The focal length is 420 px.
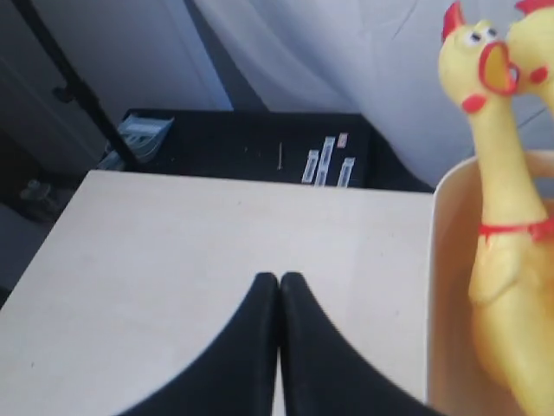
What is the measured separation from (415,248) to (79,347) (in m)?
0.36

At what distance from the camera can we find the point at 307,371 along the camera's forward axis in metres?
0.07

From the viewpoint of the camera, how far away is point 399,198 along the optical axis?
46.6 centimetres

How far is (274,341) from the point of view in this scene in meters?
0.09

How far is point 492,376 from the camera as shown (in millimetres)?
290

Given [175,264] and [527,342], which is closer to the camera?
[527,342]

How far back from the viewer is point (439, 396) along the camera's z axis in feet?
0.79

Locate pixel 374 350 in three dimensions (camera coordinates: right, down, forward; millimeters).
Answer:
(87, 143, 379)

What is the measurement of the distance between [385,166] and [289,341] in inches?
31.09

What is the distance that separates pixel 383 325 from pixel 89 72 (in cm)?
95.1

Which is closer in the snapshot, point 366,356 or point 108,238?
point 366,356

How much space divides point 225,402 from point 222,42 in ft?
2.36

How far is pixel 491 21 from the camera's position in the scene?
429 millimetres

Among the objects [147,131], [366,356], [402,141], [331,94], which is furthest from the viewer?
[147,131]

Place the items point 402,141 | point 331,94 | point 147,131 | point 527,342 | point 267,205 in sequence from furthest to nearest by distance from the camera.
point 147,131, point 331,94, point 402,141, point 267,205, point 527,342

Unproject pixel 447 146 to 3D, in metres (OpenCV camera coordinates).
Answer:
(0.247, -0.060, 0.616)

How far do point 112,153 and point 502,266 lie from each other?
68.2 centimetres

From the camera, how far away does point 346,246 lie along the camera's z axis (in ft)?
1.46

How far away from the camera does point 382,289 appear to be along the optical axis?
0.41 m

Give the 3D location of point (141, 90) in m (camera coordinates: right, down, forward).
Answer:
(-0.333, -0.243, 1.062)

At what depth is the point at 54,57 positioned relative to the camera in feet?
1.87

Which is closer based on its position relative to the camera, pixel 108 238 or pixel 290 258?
pixel 290 258

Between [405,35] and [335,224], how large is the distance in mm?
223
